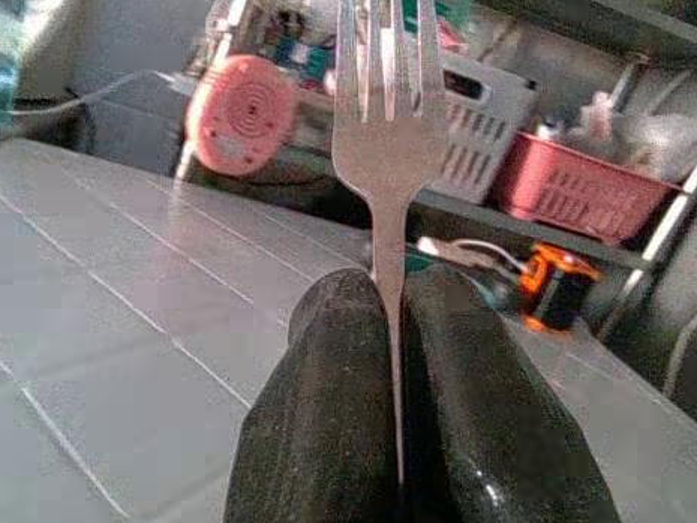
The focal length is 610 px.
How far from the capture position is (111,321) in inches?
15.48

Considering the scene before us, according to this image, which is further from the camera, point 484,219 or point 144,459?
point 484,219

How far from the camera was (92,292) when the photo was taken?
16.64 inches

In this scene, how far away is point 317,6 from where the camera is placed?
1.107 metres

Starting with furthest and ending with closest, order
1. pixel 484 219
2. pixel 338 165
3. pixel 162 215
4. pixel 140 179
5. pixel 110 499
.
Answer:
pixel 484 219, pixel 140 179, pixel 162 215, pixel 110 499, pixel 338 165

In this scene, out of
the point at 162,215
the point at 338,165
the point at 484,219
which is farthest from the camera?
the point at 484,219

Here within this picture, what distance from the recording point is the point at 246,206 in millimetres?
807

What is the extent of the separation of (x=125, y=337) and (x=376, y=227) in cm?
31.0

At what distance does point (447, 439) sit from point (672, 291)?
106.1 centimetres

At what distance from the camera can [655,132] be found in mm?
995

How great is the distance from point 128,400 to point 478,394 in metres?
0.293

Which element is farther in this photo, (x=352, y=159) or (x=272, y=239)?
(x=272, y=239)

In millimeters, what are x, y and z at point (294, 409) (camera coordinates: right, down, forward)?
(-6, 16, 64)

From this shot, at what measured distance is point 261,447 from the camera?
0.206 ft

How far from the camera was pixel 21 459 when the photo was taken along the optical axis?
25.5 centimetres

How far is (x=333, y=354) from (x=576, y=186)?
0.939 m

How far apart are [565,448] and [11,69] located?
86.9 centimetres

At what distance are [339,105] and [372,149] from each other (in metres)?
0.014

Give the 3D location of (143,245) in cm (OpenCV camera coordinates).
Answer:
(-18.8, -1.6, 54.4)

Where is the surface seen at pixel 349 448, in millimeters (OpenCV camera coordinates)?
(0, 18, 60)

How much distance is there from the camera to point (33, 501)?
0.237 m

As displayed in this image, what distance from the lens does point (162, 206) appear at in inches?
26.93
